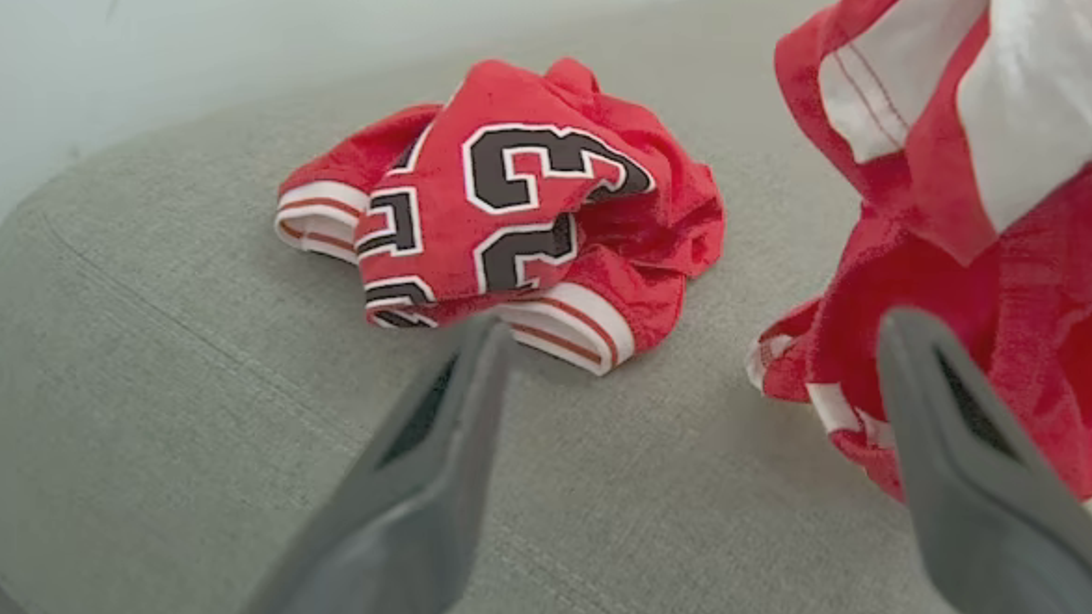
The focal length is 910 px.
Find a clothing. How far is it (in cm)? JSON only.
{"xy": [518, 201], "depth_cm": 34.2}
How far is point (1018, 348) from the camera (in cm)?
25.7
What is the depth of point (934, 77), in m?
0.221
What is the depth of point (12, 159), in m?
0.550
